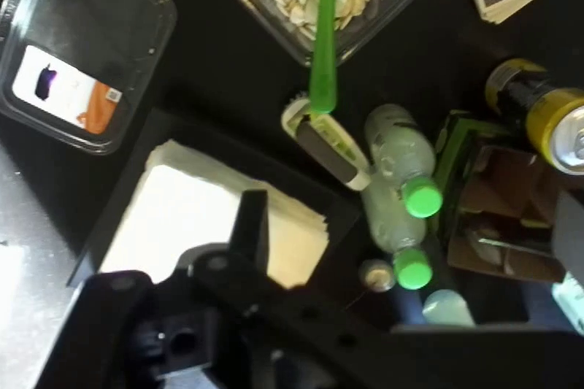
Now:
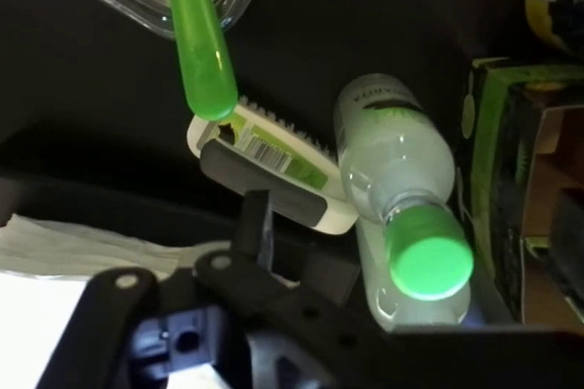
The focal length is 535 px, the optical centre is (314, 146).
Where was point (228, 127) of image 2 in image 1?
[307, 116]
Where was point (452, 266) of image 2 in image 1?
[434, 201]
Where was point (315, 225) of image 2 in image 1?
[347, 182]
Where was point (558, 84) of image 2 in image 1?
[492, 135]
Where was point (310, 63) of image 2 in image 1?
[359, 89]
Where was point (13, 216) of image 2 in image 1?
[169, 140]
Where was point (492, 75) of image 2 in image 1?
[460, 122]
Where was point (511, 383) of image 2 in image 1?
on the gripper
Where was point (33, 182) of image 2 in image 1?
[188, 122]
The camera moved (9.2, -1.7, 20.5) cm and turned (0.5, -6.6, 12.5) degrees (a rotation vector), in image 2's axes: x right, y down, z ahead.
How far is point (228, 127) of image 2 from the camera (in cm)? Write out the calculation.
Match in image 1: (307, 116)
Lens distortion: small
Corrected for the turn = (307, 116) rotated by (-0.5, 6.6, -12.5) degrees = (362, 116)
Shift in x = 362 - 228 = 134 px
Pixels from centre = 362 - 314 = 48 px
Depth = (focal length · move right - pixels from centre · move ahead) / shift = (535 · 9.2 - 48 · 20.5) / 134 = (4922 - 984) / 134 = 3938 / 134 = 29.4 cm
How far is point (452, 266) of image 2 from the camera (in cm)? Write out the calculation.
Match in image 1: (434, 201)
Lens distortion: small
Corrected for the turn = (434, 201) rotated by (-0.5, 6.6, -12.5) degrees = (510, 173)
Shift in y = 173 - 266 = -93 px
Pixels from centre = 173 - 146 = 27 px
Depth = (focal length · move down - pixels from centre · move ahead) / shift = (535 · (-1.7) - 27 · 20.5) / (-93) = (-909.5 - 553.5) / (-93) = -1463 / (-93) = 15.7 cm
